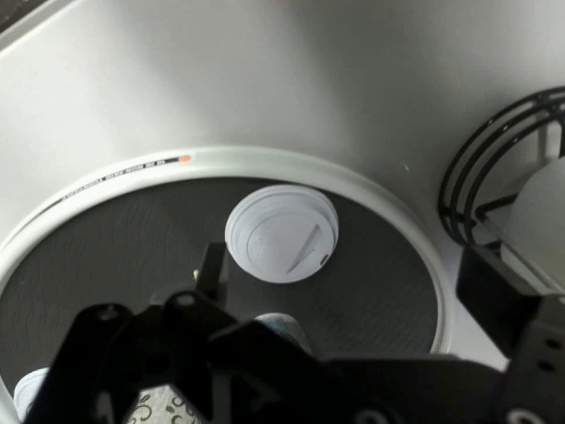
<question>The point at (351, 283): how much farther than the point at (37, 105)? A rough figure will do.</question>
<answer>Just about 106 mm.</answer>
<question>The point at (10, 388): how much farther than the point at (130, 259)? A rough figure will do.</question>
<answer>Just about 58 mm.</answer>
<question>Along the viewing direction, how far away is the point at (16, 85)? A rough figure will do.</question>
<answer>About 278 mm from the camera.</answer>
<question>From the point at (351, 283), how far is the point at (10, 388)? A rough figure will do.</question>
<answer>That's roughly 340 mm.</answer>
<question>How far does the camera sit from the point at (539, 227)? A rough figure will do.</question>
<answer>Estimated at 302 mm.</answer>
<question>What's the distance to the point at (131, 115) from the camera position? A rough figure will do.</question>
<answer>Approximately 299 mm.</answer>
<question>How far off is the point at (539, 227) from the point at (16, 85)? A rough figure will do.</question>
<answer>About 363 mm.</answer>
